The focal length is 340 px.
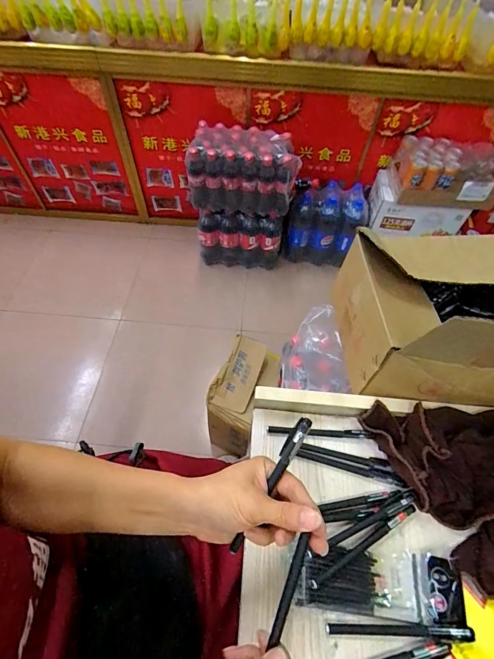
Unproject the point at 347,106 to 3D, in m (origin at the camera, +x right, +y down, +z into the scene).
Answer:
(0.338, -0.748, 1.126)

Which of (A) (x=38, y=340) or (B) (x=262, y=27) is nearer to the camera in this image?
(B) (x=262, y=27)

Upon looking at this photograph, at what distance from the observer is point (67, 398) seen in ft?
3.772

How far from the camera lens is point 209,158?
106.7 centimetres

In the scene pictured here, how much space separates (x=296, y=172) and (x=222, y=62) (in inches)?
15.16

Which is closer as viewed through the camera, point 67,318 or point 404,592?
point 404,592

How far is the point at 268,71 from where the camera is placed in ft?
3.418

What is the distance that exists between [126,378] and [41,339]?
0.355m

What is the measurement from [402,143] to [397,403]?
3.718 feet

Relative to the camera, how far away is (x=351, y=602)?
1.129 feet

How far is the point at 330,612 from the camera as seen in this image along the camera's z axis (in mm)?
340

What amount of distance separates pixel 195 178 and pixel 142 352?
2.218ft

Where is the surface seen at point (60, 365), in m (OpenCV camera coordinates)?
(-0.699, 0.135, 1.259)

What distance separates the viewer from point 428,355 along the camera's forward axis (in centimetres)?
36.7

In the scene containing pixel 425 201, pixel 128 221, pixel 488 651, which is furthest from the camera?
pixel 128 221

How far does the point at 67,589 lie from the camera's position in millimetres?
324

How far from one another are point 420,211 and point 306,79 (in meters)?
0.588

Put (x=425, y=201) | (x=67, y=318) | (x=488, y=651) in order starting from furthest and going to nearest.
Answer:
(x=67, y=318) → (x=425, y=201) → (x=488, y=651)

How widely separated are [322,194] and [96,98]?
0.847 metres

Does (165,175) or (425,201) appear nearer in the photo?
(425,201)

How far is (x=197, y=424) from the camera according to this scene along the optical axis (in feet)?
4.211

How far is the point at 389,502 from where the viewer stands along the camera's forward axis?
38.6 centimetres

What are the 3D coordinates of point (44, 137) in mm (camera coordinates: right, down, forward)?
(-744, -705, 1231)
